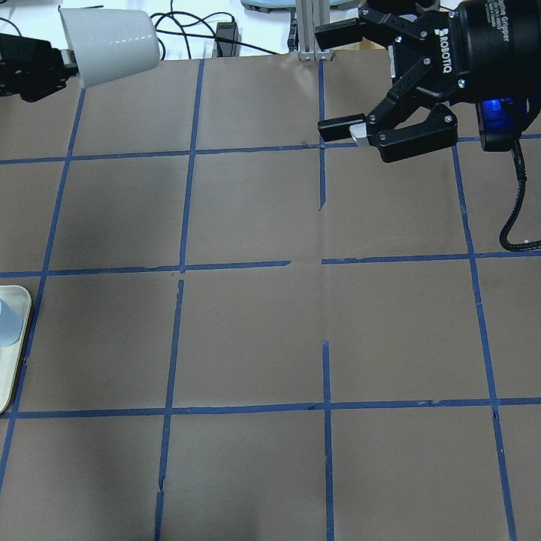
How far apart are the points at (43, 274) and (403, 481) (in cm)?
67.8
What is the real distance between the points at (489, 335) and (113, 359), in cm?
59.4
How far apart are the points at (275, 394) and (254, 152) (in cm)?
45.5
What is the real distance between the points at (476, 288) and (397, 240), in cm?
15.3
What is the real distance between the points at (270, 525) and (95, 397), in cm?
32.8
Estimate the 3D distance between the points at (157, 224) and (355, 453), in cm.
51.6
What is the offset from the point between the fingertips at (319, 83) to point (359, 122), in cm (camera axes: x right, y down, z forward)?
3.0, 4.1, -3.2
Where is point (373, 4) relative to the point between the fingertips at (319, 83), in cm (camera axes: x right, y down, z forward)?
4.5, -6.5, 0.1
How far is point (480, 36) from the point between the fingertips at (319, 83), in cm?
13.0
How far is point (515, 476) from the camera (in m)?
0.732
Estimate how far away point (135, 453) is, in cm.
77.3
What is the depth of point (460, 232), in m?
0.895
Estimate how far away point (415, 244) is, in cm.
89.0
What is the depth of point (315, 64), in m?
1.052
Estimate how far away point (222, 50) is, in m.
1.157
